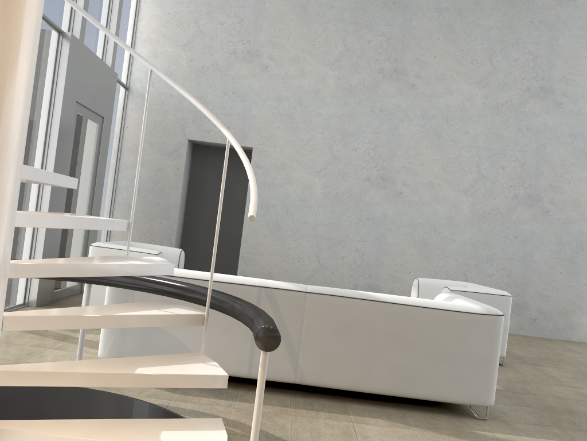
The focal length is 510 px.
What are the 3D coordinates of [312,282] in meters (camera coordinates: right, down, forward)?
(0.26, 0.85, 6.97)

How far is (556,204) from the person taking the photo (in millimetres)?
7007

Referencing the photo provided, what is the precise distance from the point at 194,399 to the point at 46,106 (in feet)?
11.1

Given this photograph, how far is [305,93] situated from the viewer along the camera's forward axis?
7.01 m

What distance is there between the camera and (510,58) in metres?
7.03

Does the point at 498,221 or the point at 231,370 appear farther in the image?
the point at 498,221

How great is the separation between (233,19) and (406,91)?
258cm

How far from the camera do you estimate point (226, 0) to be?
702cm

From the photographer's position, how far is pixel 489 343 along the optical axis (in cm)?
325

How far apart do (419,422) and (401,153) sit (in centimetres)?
454

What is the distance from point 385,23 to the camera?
702 cm

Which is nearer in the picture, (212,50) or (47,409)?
(47,409)

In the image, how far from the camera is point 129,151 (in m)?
6.98

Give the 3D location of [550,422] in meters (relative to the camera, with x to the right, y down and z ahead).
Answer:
(1.71, 1.34, 3.38)

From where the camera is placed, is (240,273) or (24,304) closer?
(24,304)

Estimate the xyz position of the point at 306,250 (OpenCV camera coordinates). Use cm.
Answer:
(18, 41, 698)

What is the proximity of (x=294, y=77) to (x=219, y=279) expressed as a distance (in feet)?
14.6

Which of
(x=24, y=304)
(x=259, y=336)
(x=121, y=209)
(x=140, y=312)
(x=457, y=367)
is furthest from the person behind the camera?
(x=121, y=209)

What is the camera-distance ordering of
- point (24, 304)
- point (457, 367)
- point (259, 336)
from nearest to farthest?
1. point (259, 336)
2. point (457, 367)
3. point (24, 304)

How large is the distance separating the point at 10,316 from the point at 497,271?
6369mm

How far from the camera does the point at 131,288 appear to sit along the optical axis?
292 centimetres

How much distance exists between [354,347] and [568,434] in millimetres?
1439

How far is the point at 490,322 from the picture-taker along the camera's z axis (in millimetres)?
3248
